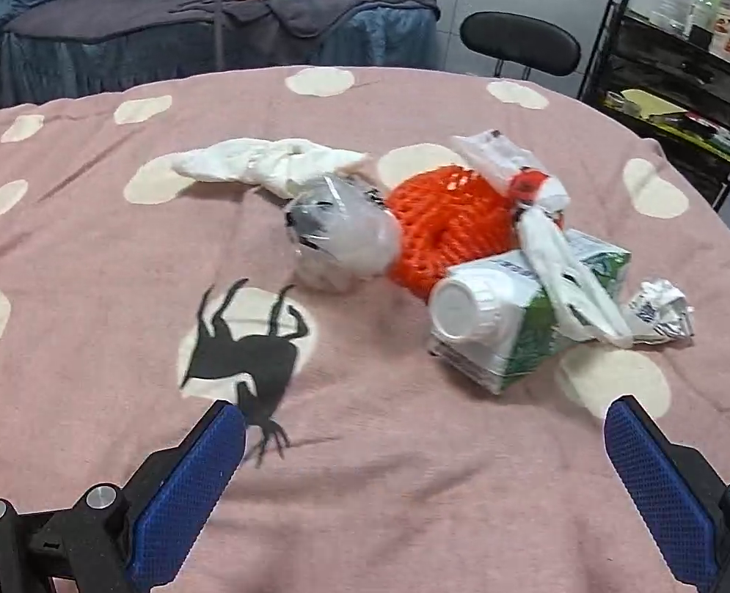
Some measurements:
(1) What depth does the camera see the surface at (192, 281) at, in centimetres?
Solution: roughly 23.5cm
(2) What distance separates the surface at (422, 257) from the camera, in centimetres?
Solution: roughly 23.2cm
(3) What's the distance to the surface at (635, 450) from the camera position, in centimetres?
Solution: roughly 8.5cm
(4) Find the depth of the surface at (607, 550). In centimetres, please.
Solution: roughly 12.7cm
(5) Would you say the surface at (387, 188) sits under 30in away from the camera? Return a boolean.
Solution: true
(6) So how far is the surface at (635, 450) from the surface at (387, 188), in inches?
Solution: roughly 9.5in
